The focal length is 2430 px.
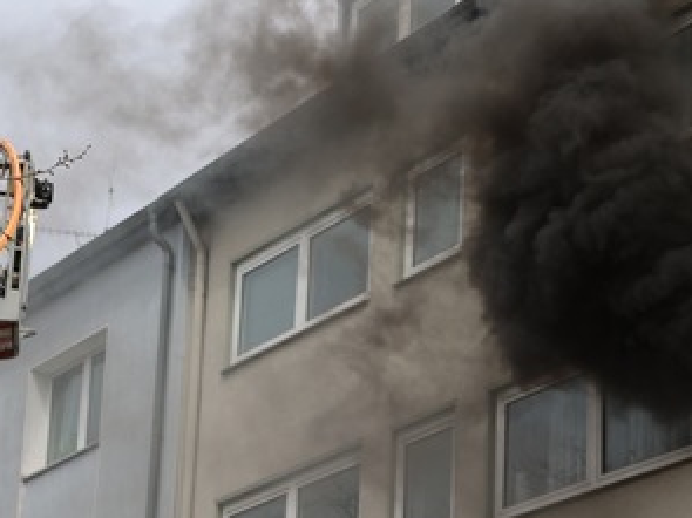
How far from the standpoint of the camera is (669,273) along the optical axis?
48.4ft

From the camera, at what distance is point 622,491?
603 inches

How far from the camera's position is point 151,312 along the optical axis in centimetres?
2169

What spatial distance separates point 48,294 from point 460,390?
24.3 ft

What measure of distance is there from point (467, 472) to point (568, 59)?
292 cm

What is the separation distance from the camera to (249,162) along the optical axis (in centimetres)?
2044

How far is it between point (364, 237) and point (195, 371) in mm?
2378

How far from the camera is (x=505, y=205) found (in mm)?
16339

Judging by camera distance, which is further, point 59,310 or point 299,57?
point 59,310

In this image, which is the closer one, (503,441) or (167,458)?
(503,441)

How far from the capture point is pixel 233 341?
67.7 feet

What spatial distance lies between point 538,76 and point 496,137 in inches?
20.9

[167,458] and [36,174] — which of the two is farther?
[167,458]

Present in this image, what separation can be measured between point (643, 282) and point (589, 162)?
3.55 ft

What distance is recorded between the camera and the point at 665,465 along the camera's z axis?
1502 centimetres

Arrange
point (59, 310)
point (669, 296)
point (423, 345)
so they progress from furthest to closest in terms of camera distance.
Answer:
point (59, 310)
point (423, 345)
point (669, 296)

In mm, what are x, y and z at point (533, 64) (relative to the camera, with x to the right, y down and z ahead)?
(1286, -1337, 16794)

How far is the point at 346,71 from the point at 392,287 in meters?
1.77

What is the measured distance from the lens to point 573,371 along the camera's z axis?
15844 millimetres

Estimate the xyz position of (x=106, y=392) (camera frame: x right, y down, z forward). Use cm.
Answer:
(-217, 121, 2196)

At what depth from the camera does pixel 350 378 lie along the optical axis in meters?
18.8

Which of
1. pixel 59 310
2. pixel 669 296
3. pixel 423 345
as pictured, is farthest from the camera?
pixel 59 310

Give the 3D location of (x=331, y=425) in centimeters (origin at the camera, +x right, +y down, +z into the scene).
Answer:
(-11, 128, 1876)
